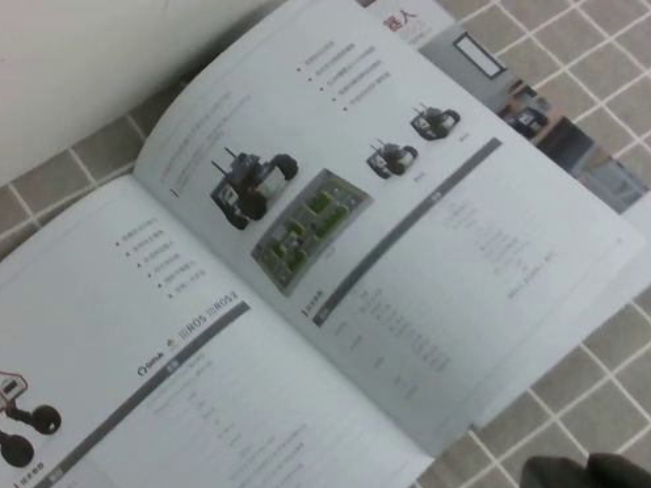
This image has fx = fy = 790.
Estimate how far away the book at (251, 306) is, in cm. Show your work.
True span ≈ 29.6 cm
Endpoints: (131, 176), (413, 482)
Span in pixels = √((413 - 131)² + (482 - 176)²) = 416 px
Distance = focal length × true span / span in pixels = 790 × 29.6 / 416 = 56.2 cm
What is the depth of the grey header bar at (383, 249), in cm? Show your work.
True span ≈ 17.9 cm
Endpoints: (312, 321), (494, 138)
Span in pixels = √((494 - 312)² + (321 - 138)²) = 258 px
Distance = focal length × true span / span in pixels = 790 × 17.9 / 258 = 54.8 cm
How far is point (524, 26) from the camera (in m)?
0.635
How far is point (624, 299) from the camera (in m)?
0.528
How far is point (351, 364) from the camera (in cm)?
52.0
